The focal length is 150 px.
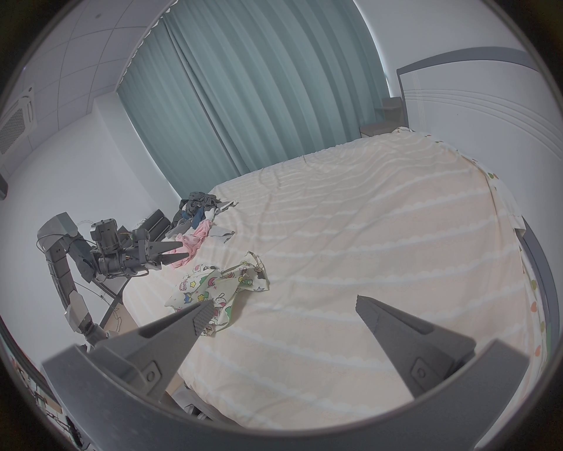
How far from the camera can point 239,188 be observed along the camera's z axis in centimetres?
119.3

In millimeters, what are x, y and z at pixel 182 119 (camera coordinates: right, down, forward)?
(-1236, -1325, 1452)

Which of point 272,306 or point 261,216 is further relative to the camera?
point 261,216

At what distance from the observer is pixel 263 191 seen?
0.903 m

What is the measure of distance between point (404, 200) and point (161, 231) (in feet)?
9.888

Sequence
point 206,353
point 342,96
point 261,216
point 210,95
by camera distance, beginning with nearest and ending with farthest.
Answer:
point 206,353 < point 261,216 < point 342,96 < point 210,95

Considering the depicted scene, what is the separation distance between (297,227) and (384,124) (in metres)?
1.316

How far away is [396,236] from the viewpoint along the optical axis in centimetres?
28.9

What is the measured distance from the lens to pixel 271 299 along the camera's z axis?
0.346 meters

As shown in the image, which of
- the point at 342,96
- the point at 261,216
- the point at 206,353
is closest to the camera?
the point at 206,353

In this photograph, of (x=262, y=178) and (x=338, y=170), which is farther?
(x=262, y=178)

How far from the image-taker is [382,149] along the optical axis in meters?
0.510

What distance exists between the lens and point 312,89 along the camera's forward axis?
3.359ft

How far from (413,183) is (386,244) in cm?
18.4

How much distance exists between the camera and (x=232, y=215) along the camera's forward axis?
2.662 ft

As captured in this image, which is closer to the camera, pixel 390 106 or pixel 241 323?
pixel 241 323

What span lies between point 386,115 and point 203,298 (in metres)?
1.799

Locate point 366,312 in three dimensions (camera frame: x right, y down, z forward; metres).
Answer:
(0.052, 0.053, 0.078)

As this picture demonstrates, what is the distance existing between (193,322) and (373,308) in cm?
10.0

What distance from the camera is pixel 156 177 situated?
211.5 cm

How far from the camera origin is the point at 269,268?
427 mm

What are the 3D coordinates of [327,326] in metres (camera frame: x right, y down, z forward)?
(0.088, 0.190, 0.248)

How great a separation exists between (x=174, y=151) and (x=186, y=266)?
208.8 cm
